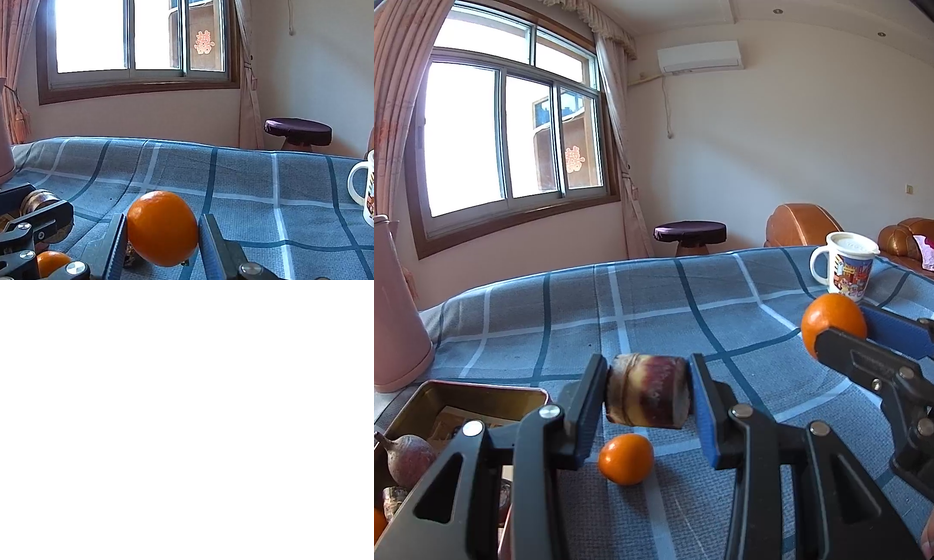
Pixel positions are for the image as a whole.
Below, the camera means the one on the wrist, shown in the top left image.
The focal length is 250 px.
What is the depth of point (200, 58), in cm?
203.9
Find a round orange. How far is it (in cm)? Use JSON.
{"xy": [162, 227], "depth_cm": 11.1}
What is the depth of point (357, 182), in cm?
30.3
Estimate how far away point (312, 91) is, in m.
2.030
